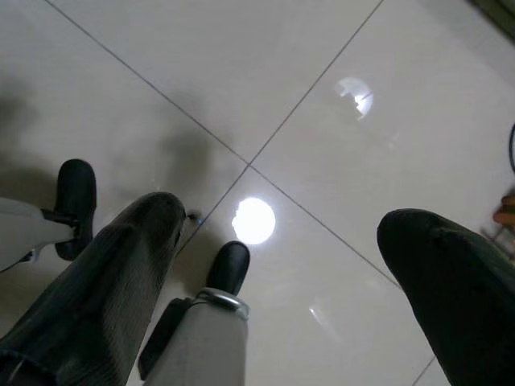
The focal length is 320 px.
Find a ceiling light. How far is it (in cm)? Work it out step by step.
Pixel: (254, 220)
Endpoints: (244, 243), (263, 201)
Apparent size = √((263 - 244)² + (243 - 201)²) = 46 px
True size ≈ 9.4 cm
Distance from the camera = focal length × true size / apparent size = 320 × 9.4 / 46 = 65.4 cm
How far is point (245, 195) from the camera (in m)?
0.664
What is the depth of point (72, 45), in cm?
63.7
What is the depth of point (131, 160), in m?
0.638
